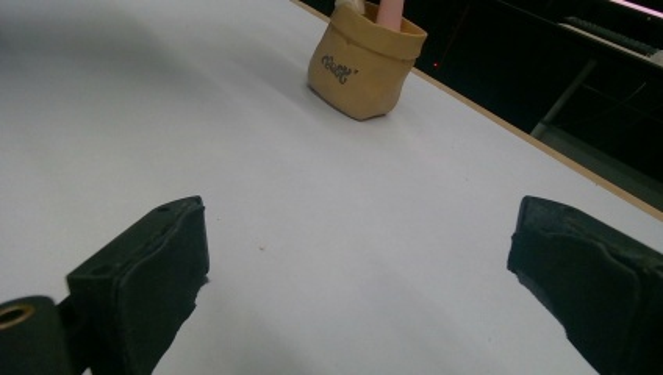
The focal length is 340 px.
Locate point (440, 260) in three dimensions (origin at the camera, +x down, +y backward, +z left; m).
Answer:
(0.041, -0.189, -0.061)

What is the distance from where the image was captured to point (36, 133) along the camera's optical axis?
171 millimetres

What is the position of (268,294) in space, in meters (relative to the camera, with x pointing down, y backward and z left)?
(0.045, -0.142, 0.026)

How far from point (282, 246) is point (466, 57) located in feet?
6.06

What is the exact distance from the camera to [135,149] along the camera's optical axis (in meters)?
0.18

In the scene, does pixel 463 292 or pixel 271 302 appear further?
pixel 463 292

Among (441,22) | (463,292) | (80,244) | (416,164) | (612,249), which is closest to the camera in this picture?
(612,249)

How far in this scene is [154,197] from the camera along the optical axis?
0.16 meters

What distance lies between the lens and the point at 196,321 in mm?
125

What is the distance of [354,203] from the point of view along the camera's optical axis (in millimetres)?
205

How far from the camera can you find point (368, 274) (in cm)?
16.6

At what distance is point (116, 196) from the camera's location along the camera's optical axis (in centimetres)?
15.7

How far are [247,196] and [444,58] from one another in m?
1.90

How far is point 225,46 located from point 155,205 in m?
0.23

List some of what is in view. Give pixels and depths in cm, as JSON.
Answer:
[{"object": "white tabletop", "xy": [155, 117], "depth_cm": 21.1}, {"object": "small tan fabric pouch", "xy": [365, 69], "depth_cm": 26.5}]

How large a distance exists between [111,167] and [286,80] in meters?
0.18

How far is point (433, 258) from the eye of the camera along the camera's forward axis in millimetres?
189

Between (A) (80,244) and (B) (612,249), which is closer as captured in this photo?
(B) (612,249)
